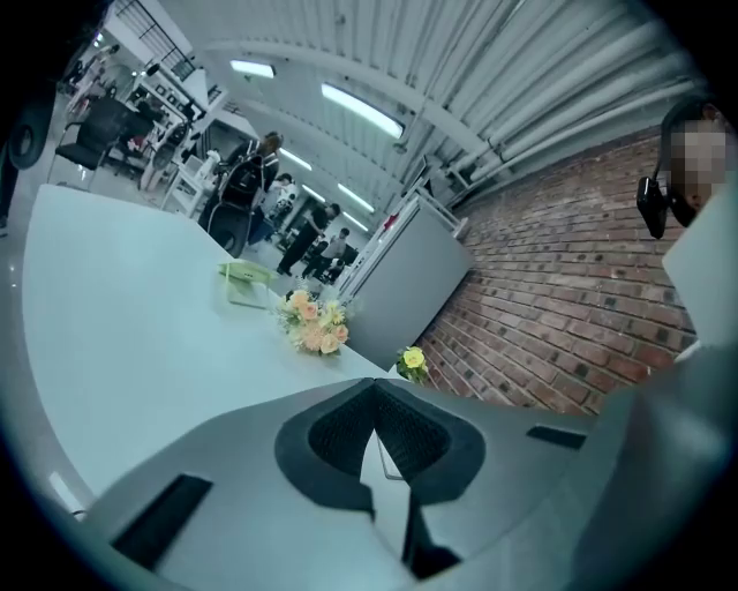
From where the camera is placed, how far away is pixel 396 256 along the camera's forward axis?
0.974 metres

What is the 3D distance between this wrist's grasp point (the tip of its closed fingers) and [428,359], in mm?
973

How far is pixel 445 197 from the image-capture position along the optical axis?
218.1cm

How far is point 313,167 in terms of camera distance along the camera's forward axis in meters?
3.950

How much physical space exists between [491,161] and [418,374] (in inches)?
74.81

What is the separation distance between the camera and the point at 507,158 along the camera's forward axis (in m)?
1.025

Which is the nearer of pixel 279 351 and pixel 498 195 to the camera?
pixel 279 351

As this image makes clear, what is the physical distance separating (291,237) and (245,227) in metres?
3.534

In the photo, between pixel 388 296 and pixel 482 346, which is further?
pixel 388 296

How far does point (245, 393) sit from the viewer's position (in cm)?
20.3

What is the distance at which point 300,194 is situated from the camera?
4.023 m

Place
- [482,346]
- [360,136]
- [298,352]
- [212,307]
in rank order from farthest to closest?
[360,136]
[482,346]
[298,352]
[212,307]

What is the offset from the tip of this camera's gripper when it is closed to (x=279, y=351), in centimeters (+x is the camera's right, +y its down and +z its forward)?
(-20.5, 7.1, 23.0)

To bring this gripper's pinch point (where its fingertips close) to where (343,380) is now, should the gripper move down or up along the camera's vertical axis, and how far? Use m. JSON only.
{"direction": "down", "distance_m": 0.160}

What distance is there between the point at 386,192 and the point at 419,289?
3.450 metres

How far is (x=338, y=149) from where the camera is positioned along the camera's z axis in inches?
121.98

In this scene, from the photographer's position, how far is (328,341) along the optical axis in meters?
0.372

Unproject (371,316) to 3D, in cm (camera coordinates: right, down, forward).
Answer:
(0.2, 13.6, 101.4)

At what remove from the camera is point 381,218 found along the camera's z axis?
13.313 feet

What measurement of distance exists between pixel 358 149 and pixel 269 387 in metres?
4.030

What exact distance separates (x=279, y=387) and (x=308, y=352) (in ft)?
0.492

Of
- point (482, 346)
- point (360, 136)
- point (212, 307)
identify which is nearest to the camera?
point (212, 307)

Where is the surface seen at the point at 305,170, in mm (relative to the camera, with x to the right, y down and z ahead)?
(-1776, -3302, 3929)

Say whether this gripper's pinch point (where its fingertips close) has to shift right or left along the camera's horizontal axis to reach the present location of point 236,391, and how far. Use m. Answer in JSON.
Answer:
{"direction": "left", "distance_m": 0.201}

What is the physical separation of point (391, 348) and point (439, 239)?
72.9 cm

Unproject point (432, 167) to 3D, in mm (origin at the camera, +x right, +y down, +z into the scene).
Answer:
(819, -1681, 1965)

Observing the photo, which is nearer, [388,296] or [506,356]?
[506,356]
